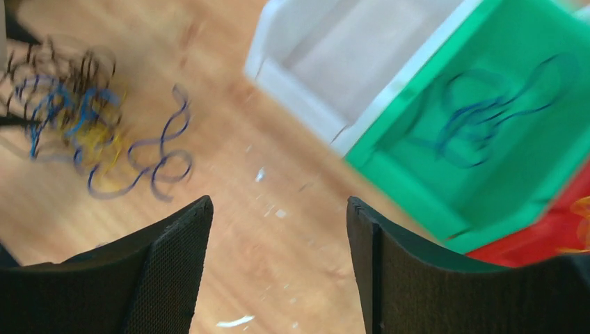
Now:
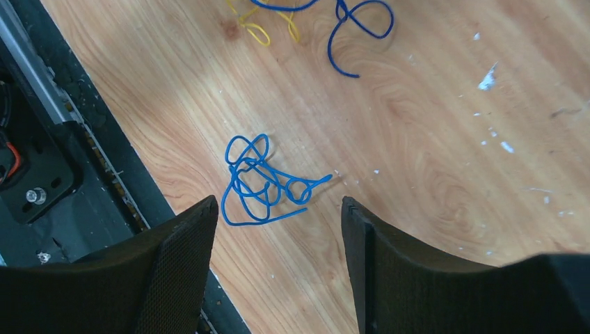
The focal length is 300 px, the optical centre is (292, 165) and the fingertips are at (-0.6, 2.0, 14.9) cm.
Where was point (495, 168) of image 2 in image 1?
[276, 229]
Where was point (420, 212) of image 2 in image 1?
[237, 269]
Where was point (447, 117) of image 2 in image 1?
[241, 203]
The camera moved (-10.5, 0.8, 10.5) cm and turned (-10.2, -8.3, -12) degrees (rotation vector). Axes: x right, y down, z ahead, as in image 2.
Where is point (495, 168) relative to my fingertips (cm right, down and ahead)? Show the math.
Same point in image 1: (276, 229)
Lens distortion: small
With the camera's turn undone = (276, 229) rotated by (10.2, 8.3, 12) degrees = (312, 175)
Shift in x = 312 − 495 = -183 px
Pixels from centre = 312 − 292 = 20 px
Depth = (focal length × move right − pixels from centre × move ahead) ÷ shift = (300 × (-10.5) − 20 × 10.5) ÷ (-183) = (-3150 − 210) ÷ (-183) = -3360 ÷ (-183) = 18.4 cm
Right of the camera ≈ 12.6 cm
Down from the camera ≈ 0.2 cm
Offset = (right, down, depth) − fingertips = (12.6, 0.2, 18.4) − (-0.6, 2.0, 14.9) = (13.2, -1.8, 3.5) cm
Between the fingers? no
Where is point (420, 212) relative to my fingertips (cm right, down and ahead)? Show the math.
Same point in image 1: (237, 269)
Lens distortion: small
With the camera's turn undone = (237, 269) rotated by (10.2, 8.3, 12) degrees = (268, 203)
Shift in x = 268 − 420 = -152 px
Pixels from centre = 268 − 292 = -24 px
Depth = (focal length × move right − pixels from centre × move ahead) ÷ shift = (300 × (-10.5) − (-24) × 10.5) ÷ (-152) = (-3150 − (-252)) ÷ (-152) = -2898 ÷ (-152) = 19.1 cm
Right of the camera = (x − centre x) × depth ÷ focal length = (420 − 292) × 19.1 ÷ 300 = 8.1 cm
Down from the camera = (y − centre y) × depth ÷ focal length = (212 − 165) × 19.1 ÷ 300 = 3.0 cm
Offset = (right, down, depth) − fingertips = (8.1, 3.0, 19.1) − (-0.6, 2.0, 14.9) = (8.7, 1.0, 4.2) cm
Between the fingers? no
